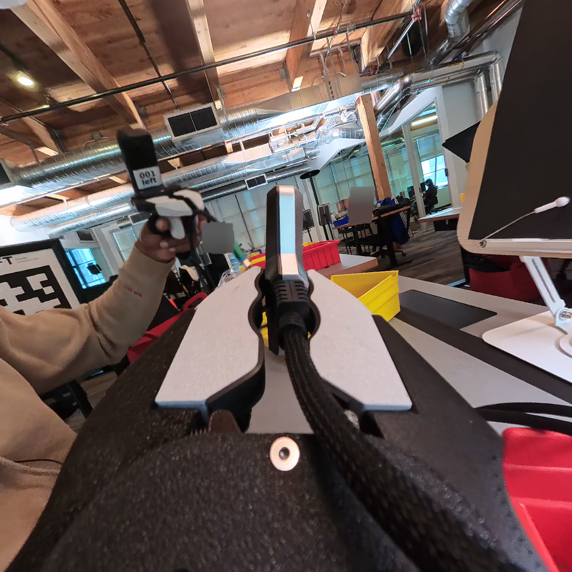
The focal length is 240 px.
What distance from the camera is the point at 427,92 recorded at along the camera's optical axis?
4.342 m

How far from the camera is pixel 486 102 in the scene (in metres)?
3.965

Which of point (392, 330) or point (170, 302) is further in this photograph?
point (170, 302)

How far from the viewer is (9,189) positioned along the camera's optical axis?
315.6 centimetres

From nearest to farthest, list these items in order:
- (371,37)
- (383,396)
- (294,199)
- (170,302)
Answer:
(383,396) < (294,199) < (170,302) < (371,37)

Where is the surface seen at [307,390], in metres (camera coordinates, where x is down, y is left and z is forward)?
(0.029, -0.006, 0.066)

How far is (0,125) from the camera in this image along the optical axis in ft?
8.731

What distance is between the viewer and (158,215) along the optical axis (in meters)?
0.341

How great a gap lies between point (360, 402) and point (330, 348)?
1.9 cm

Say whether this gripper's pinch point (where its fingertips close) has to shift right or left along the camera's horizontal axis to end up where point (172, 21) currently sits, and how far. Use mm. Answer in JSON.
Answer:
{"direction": "left", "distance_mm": 1211}

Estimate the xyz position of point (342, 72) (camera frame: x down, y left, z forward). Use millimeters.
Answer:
(-3532, -929, 3971)

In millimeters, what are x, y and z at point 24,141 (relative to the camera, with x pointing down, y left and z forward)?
(-1774, 3224, 2956)

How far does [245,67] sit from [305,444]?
4885mm

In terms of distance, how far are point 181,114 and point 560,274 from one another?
427.4 cm

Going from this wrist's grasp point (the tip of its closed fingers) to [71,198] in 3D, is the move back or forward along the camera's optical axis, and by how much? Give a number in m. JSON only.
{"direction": "forward", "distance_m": 4.819}

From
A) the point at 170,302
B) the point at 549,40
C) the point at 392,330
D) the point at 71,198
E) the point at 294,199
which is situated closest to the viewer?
the point at 392,330

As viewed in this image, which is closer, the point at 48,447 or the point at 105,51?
the point at 48,447

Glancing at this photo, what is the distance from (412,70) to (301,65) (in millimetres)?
1782

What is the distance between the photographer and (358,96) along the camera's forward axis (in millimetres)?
3771

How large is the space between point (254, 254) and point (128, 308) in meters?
1.463

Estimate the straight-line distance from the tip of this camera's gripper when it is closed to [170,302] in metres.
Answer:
1.397

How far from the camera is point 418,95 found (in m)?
4.554

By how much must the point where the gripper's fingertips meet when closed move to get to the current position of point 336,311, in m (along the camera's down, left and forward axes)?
(0.018, -0.021, -0.049)

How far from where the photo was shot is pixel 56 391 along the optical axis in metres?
1.116

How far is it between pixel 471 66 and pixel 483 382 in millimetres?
5377

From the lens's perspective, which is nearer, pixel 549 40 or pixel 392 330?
pixel 392 330

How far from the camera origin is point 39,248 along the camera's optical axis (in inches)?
26.30
